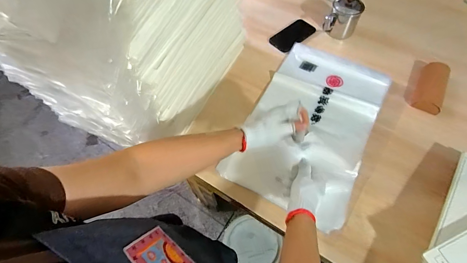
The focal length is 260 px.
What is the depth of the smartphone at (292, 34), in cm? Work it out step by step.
Edge pixels: (275, 47), (308, 23)
Actual size parallel to the image plane ≈ 13.4 cm
Apparent size = √((308 − 275)² + (47 − 23)²) = 41 px
Depth = focal length × actual size ÷ apparent size = 260 × 13.4 ÷ 41 = 85.0 cm
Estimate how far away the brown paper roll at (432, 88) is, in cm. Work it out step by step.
Edge pixels: (438, 62), (424, 111)
Actual size parallel to the image plane ≈ 13.8 cm
Apparent size = √((438 − 424)² + (111 − 62)²) = 51 px
Depth = focal length × actual size ÷ apparent size = 260 × 13.8 ÷ 51 = 70.4 cm
